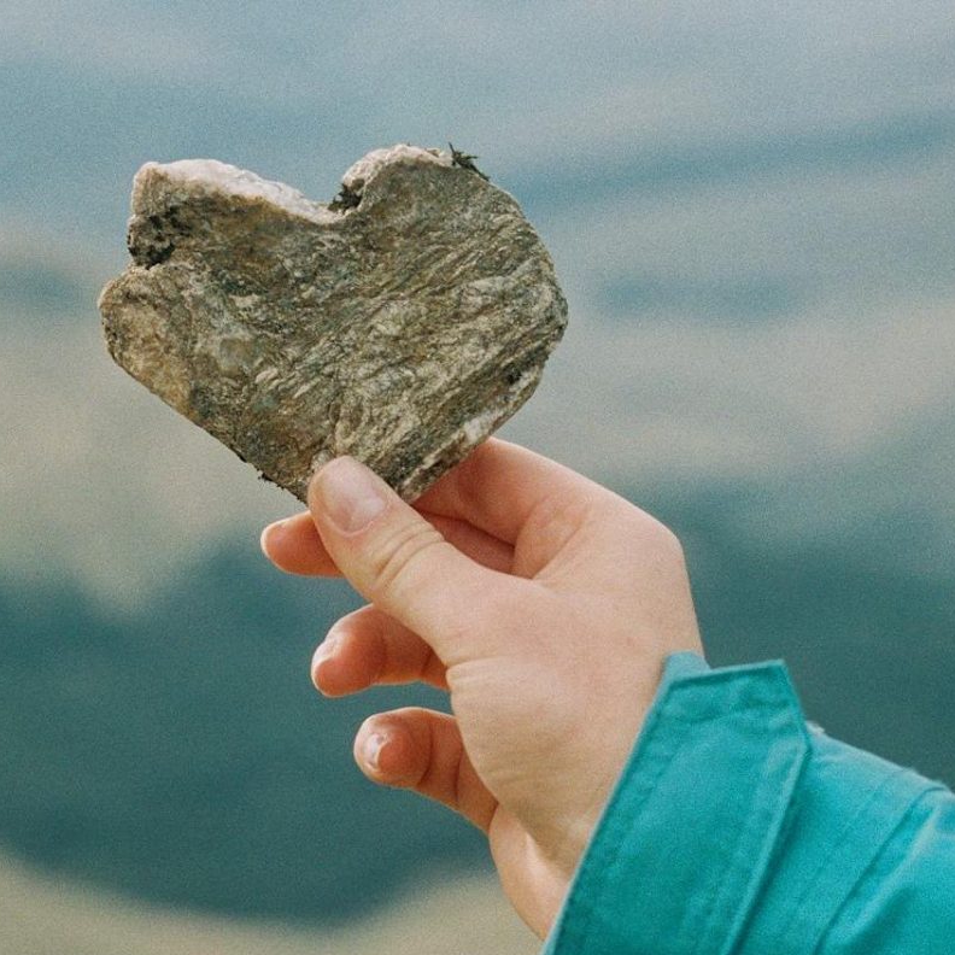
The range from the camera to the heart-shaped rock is twenty inches.
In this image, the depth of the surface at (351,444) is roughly twenty inches.
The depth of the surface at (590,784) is seventeen inches.
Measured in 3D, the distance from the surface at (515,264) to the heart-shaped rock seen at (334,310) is two inches.
